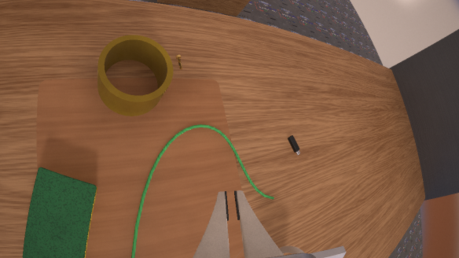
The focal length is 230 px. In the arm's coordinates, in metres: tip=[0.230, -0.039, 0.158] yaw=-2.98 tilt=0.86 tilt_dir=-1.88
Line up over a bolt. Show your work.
Bolt: at (179, 60)
Spot straight below the gripper: (181, 195)
Offset right in the picture ~ -0.006 m
Offset up in the picture ~ 0.192 m
Picture right, in the arm's axes = (cos(yaw), sin(yaw)) = (cos(-2.98), sin(-2.98)) = (-0.987, -0.161)
Picture up, in the arm's axes = (-sin(yaw), cos(yaw)) = (0.161, -0.987)
Move = offset right * picture right + offset up * picture up = -0.006 * (-0.987, -0.161) + 0.192 * (0.161, -0.987) = (0.037, -0.189) m
Goal = tip + move = (0.230, -0.039) + (0.037, -0.189) = (0.267, -0.228) m
Length of the move = sqrt(0.037**2 + (-0.189)**2) = 0.193 m
Already lined up (within 0.02 m)? 0.193 >= 0.02, so no
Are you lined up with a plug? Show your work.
Plug: at (294, 144)
Spot straight below the gripper: (181, 195)
Offset right in the picture ~ 0.203 m
Offset up in the picture ~ 0.077 m
Picture right, in the arm's axes = (cos(yaw), sin(yaw)) = (cos(-2.98), sin(-2.98)) = (-0.987, -0.161)
Picture up, in the arm's axes = (-sin(yaw), cos(yaw)) = (0.161, -0.987)
Move = offset right * picture right + offset up * picture up = 0.203 * (-0.987, -0.161) + 0.077 * (0.161, -0.987) = (-0.188, -0.109) m
Goal = tip + move = (0.230, -0.039) + (-0.188, -0.109) = (0.042, -0.148) m
Length of the move = sqrt((-0.188)**2 + (-0.109)**2) = 0.217 m
Lined up (within 0.02 m)? 0.217 >= 0.02, so no
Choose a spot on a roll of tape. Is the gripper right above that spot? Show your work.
Roll of tape: at (141, 54)
Spot straight below the gripper: (181, 195)
Offset right in the picture ~ -0.066 m
Offset up in the picture ~ 0.180 m
Picture right, in the arm's axes = (cos(yaw), sin(yaw)) = (cos(-2.98), sin(-2.98)) = (-0.987, -0.161)
Picture up, in the arm's axes = (-sin(yaw), cos(yaw)) = (0.161, -0.987)
Move = offset right * picture right + offset up * picture up = -0.066 * (-0.987, -0.161) + 0.180 * (0.161, -0.987) = (0.094, -0.167) m
Goal = tip + move = (0.230, -0.039) + (0.094, -0.167) = (0.324, -0.206) m
Length of the move = sqrt(0.094**2 + (-0.167)**2) = 0.192 m
Lined up (within 0.02 m)? 0.192 >= 0.02, so no
